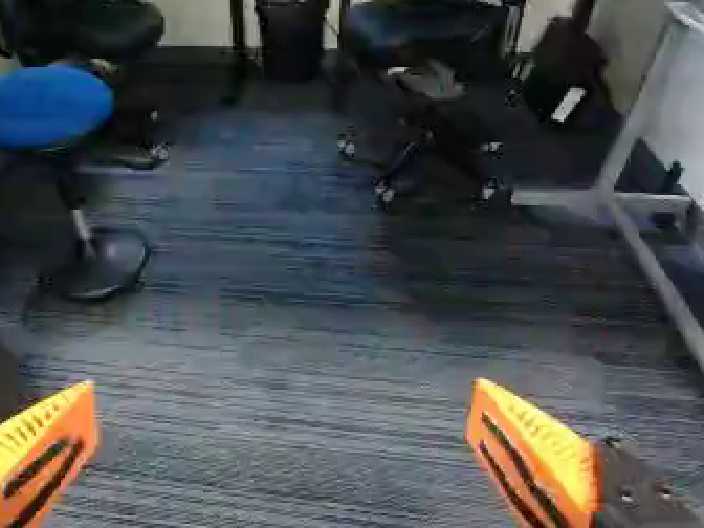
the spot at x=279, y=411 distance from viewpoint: 1.12 m
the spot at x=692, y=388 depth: 1.27 m
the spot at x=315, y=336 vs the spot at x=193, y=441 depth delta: 0.26 m
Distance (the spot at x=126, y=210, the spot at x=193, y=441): 0.96 m
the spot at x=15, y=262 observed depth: 1.40 m
